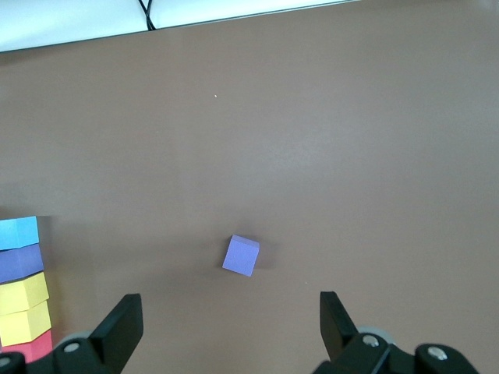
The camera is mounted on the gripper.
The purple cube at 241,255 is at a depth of 599 mm.
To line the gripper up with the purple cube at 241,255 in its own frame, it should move 5 mm left and 123 mm down.
